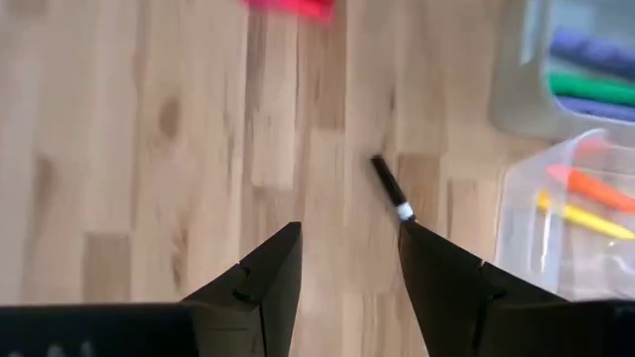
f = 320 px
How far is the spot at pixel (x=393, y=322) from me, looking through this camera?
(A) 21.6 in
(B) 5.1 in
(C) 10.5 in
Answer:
C
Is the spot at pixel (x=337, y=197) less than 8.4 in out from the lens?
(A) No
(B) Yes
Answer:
A
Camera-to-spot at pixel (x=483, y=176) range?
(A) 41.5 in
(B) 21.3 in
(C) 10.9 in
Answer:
C
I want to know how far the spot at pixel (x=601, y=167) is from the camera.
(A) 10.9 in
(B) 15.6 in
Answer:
A
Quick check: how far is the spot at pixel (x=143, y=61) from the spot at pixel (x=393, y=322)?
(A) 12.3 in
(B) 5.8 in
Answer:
A
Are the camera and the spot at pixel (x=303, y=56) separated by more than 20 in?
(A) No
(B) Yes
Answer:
A
